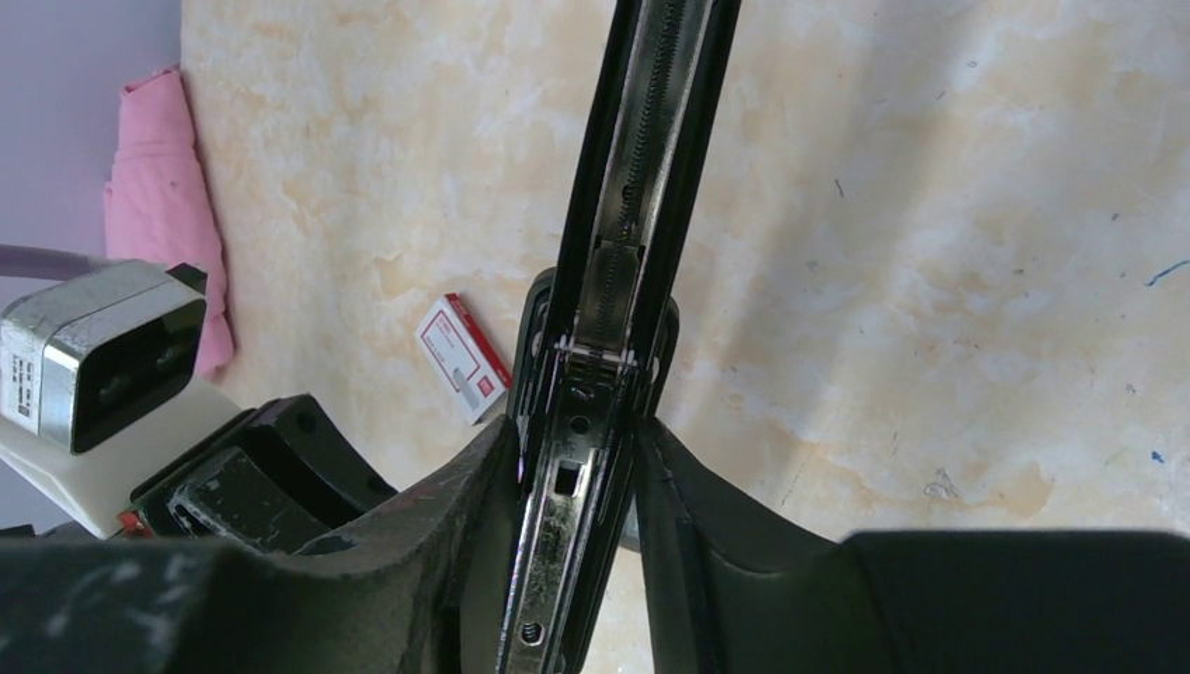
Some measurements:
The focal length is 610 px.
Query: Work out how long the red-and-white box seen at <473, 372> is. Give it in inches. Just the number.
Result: 2.7
